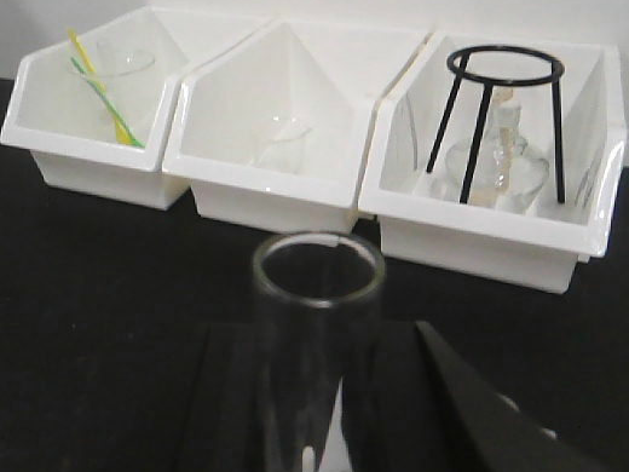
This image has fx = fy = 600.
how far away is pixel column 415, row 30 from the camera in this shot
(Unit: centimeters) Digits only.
56.3
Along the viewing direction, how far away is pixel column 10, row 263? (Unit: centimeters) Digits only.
45.8
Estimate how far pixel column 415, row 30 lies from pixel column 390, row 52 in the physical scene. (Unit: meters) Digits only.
0.030
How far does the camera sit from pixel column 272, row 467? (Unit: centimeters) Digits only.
9.3
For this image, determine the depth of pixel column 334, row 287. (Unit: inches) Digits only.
3.8
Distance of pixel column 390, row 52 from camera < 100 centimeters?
yes
